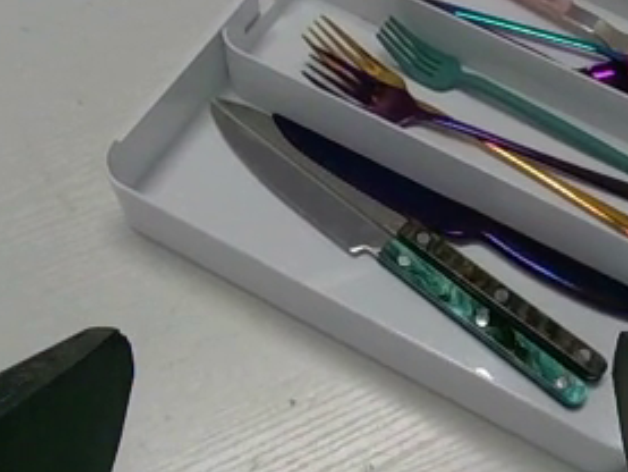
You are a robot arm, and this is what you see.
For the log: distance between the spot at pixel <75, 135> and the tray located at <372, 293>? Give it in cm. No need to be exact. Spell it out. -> Seventeen centimetres
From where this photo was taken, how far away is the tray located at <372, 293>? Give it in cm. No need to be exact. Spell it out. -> Forty-two centimetres
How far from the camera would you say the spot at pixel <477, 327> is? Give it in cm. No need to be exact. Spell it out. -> Forty centimetres
